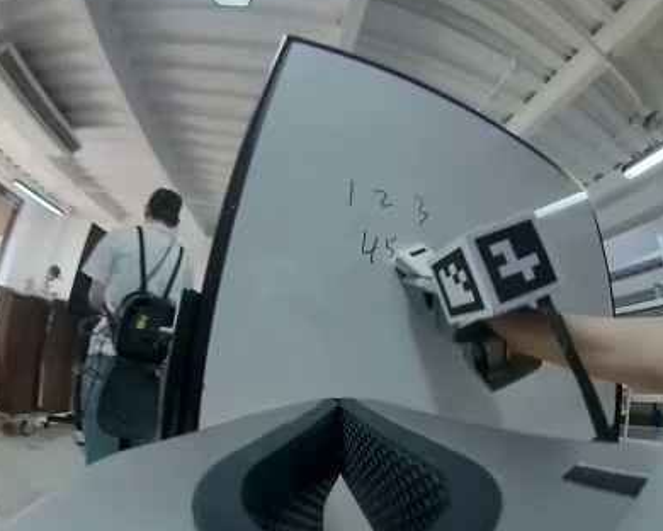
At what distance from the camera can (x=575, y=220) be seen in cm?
61.1

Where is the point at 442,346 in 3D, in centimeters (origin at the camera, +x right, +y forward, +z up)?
(16.6, 35.3, -12.1)

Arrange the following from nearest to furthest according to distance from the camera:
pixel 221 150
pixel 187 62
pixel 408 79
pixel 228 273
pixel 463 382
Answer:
pixel 228 273, pixel 463 382, pixel 408 79, pixel 187 62, pixel 221 150

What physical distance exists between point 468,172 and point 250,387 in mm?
548

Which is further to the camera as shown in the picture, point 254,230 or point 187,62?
point 187,62

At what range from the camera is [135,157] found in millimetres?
2600

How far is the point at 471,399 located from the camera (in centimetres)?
34.3

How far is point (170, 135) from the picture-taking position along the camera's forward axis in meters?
2.326

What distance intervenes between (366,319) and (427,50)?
1.917m

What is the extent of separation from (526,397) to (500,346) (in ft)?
0.987

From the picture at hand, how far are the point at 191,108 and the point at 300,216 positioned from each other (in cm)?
247.8

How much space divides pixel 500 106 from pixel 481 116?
1670 millimetres

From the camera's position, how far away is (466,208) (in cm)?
44.8

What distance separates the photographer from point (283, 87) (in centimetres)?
41.2

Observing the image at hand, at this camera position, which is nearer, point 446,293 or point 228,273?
point 446,293

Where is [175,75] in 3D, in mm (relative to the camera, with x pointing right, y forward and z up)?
(-1281, 1656, 1553)

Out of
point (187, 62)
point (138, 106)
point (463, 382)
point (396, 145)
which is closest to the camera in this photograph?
point (463, 382)

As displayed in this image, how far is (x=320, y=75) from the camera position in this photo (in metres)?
0.444

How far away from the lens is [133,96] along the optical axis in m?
1.724

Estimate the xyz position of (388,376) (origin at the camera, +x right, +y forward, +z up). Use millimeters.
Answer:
(75, 317, -148)

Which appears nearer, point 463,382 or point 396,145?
point 463,382

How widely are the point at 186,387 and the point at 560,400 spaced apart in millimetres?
704

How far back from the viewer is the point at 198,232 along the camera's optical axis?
3.976 meters
